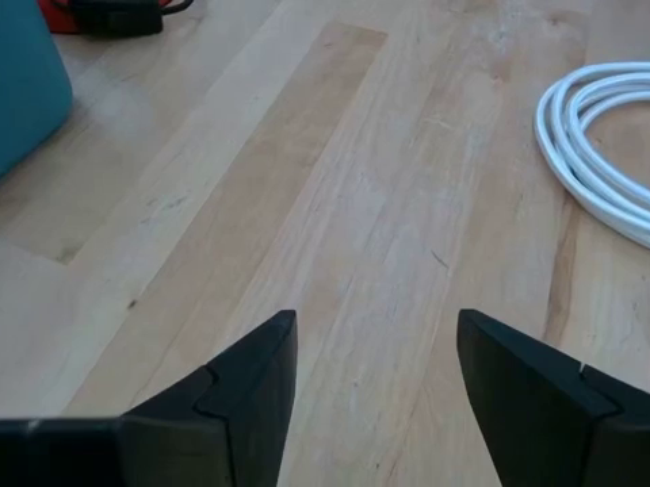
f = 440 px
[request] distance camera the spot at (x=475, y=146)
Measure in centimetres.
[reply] I'd estimate 26.7 cm.
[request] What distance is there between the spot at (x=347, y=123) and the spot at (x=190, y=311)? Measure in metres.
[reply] About 0.150 m apart.
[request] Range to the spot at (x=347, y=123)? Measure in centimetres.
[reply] Roughly 28.1 cm.
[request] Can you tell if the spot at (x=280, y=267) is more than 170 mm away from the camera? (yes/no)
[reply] yes
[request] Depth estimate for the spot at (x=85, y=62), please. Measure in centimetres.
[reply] About 32.2 cm from the camera.
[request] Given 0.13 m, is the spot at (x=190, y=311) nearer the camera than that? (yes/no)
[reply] no
